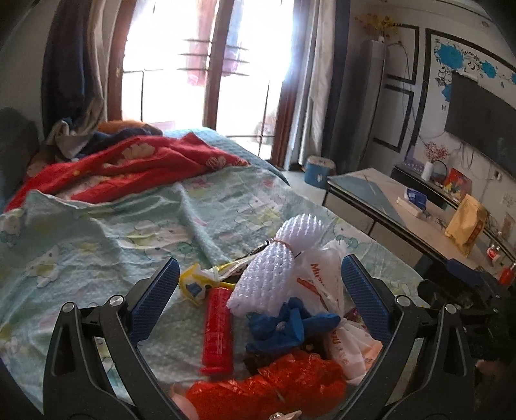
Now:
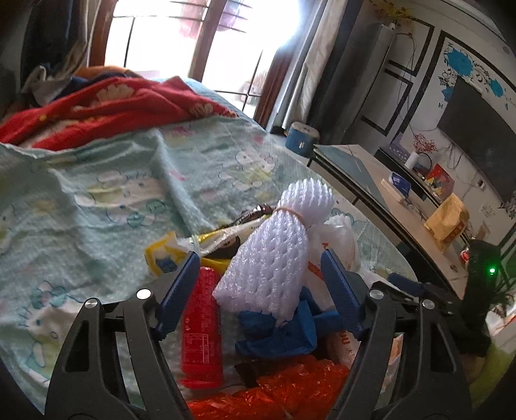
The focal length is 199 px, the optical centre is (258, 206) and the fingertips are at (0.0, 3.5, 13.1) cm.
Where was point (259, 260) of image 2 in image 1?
[255, 277]
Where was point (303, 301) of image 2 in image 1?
[295, 309]
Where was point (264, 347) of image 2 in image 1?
[266, 344]
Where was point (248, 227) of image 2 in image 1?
[254, 257]
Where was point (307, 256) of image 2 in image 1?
[294, 273]
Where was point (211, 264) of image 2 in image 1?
[227, 285]
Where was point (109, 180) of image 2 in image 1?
[144, 228]
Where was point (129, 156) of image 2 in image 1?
[159, 208]
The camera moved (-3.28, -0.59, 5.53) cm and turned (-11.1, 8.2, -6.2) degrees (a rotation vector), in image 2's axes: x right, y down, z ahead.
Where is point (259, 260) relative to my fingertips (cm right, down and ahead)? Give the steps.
Match in image 1: (255, 277)
Lens distortion: small
With the camera's turn undone = (255, 277) rotated by (11.1, -8.2, 6.2) degrees = (222, 234)
Parallax in x = 222 - 259 = -37 px
Pixels from centre = 222 - 258 = -36 px
Depth = (focal length * move right - pixels from centre * move ahead) / parallax = (199 * (-3.28) - (-36) * 5.53) / (-37) = (-652.72 - (-199.08)) / (-37) = -453.64 / (-37) = 12.3 cm
Right of the camera = (x - centre x) * depth / focal length = (259 - 258) * 12.3 / 199 = 0.1 cm
Down from the camera = (y - centre y) * depth / focal length = (260 - 206) * 12.3 / 199 = 3.3 cm
From the fingertips = (right, down, depth) - fingertips = (0.1, 3.3, 12.3) - (0.0, 3.5, 13.1) = (0.1, -0.2, -0.8) cm
Between the fingers? yes
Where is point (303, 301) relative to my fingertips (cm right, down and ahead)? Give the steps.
Match in image 1: (295, 309)
Lens distortion: significant, but it mostly cancels in the depth
With the camera's turn undone = (295, 309) rotated by (11.1, -8.2, 6.2) degrees = (256, 265)
Parallax in x = 256 - 303 = -47 px
Pixels from centre = 256 - 258 = -2 px
Depth = (focal length * move right - pixels from centre * move ahead) / parallax = (199 * (-3.28) - (-2) * 5.53) / (-47) = (-652.72 - (-11.06)) / (-47) = -641.66 / (-47) = 13.7 cm
Right of the camera ~ 3.5 cm
Down from the camera ~ 7.3 cm
From the fingertips = (right, down, depth) - fingertips = (3.5, 7.3, 13.7) - (0.0, 3.5, 13.1) = (3.5, 3.8, 0.6) cm
Between the fingers? no
